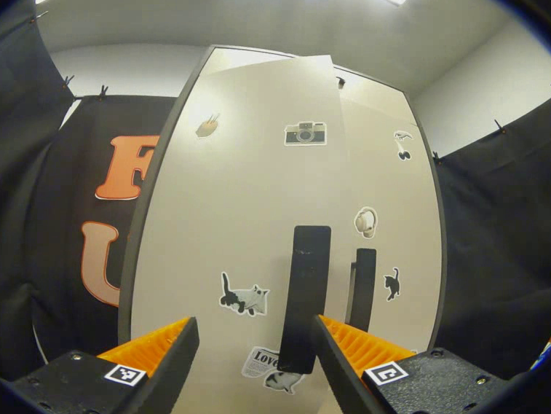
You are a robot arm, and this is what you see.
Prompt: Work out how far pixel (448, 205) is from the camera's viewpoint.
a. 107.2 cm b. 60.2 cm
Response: a.

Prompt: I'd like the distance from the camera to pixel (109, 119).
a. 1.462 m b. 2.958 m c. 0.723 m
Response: c.

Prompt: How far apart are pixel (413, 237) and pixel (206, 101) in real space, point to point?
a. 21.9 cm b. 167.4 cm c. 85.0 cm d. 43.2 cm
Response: d.

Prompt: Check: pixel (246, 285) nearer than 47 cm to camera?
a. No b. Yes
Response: b.

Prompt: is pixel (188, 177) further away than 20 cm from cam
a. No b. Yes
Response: b.

